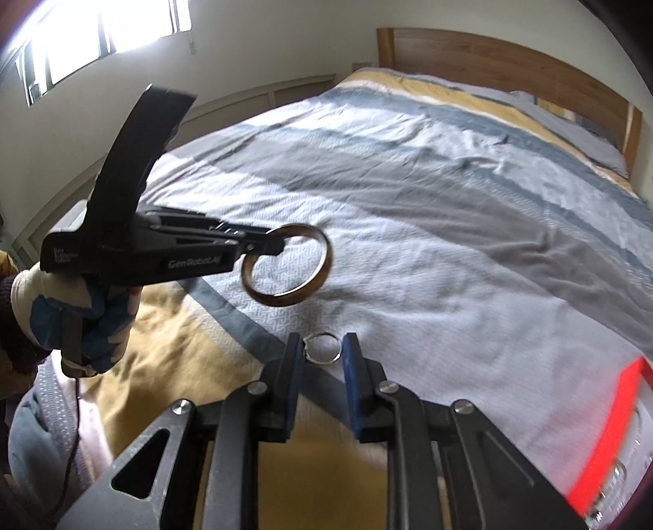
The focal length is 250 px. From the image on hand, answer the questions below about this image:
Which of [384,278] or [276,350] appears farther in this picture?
[384,278]

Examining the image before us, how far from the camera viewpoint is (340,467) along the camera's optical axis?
0.119 meters

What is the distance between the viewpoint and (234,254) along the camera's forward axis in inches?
5.17

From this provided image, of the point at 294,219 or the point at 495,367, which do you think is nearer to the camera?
the point at 495,367

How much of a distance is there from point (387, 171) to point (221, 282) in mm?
286

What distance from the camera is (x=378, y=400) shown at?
0.239 ft

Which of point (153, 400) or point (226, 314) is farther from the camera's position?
point (226, 314)

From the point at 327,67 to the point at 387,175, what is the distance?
1.865 m

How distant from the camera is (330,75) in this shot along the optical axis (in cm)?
154.9

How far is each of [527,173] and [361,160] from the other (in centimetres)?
37.0

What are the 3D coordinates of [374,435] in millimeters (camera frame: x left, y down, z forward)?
(-15, 48, 63)

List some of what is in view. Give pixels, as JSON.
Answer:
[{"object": "small silver ring", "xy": [323, 348]}, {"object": "window", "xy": [81, 33]}]

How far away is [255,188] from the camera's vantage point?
1.162ft

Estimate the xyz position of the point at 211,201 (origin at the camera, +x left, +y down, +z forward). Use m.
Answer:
(0.172, -0.113, 0.348)

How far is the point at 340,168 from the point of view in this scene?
0.371 m

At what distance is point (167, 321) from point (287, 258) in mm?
136

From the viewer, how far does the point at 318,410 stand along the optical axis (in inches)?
5.85

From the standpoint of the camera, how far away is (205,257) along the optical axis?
0.386 feet
